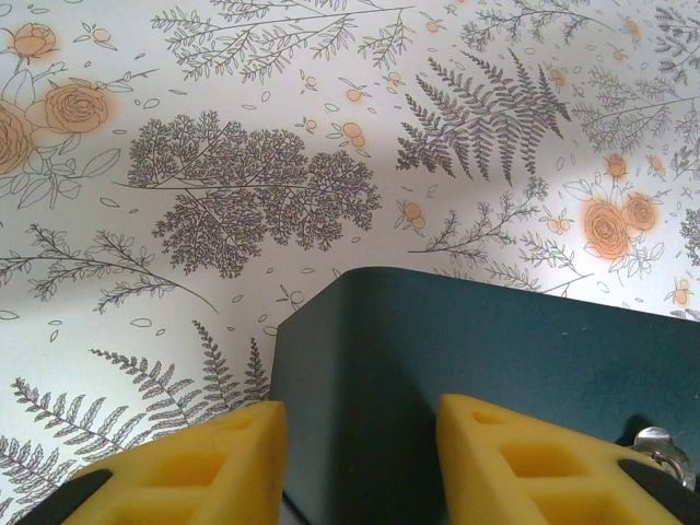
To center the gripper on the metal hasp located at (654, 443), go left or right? Going by the photo, right.
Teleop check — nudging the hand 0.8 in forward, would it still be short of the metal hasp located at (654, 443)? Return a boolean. False
